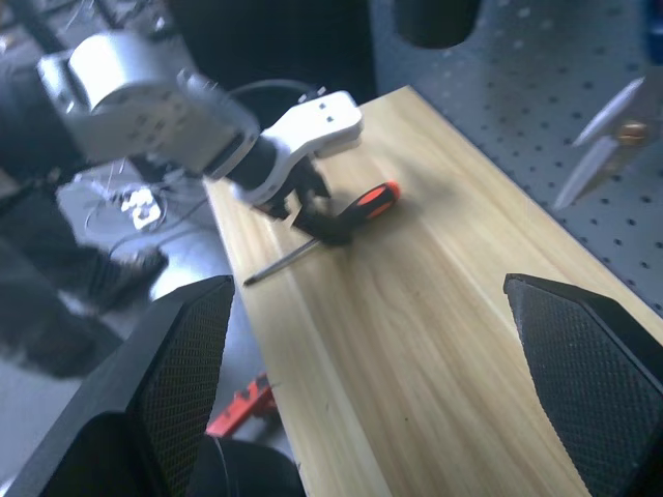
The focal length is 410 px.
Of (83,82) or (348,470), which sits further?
(348,470)

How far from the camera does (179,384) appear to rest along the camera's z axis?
70 mm

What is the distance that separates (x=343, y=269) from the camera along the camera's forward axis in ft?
1.26

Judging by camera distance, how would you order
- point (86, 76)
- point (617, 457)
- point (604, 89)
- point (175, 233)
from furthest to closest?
point (175, 233), point (604, 89), point (86, 76), point (617, 457)

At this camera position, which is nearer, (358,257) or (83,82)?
(83,82)

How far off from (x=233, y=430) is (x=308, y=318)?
609mm

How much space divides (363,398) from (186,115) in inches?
9.24

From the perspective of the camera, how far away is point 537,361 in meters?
0.09

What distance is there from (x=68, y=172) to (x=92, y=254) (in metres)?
1.02

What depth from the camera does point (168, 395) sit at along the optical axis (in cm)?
6.6

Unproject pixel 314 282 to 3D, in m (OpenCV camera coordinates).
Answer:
(-0.011, 0.033, 0.382)

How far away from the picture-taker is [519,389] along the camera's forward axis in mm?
290

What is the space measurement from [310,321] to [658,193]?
26.6cm

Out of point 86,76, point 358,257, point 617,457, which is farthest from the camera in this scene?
point 358,257

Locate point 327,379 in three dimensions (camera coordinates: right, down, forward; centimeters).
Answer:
(0.1, 10.6, 32.4)

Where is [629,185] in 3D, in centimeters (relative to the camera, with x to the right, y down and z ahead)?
(20.6, -4.1, 27.3)

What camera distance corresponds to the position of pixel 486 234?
0.37m

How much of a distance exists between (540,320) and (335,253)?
312 mm

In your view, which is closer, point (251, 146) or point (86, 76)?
point (86, 76)

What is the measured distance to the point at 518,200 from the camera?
0.39 meters

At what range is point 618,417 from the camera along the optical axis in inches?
2.55

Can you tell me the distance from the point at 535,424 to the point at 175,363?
28.5 centimetres

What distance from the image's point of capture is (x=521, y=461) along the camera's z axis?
26.4 cm
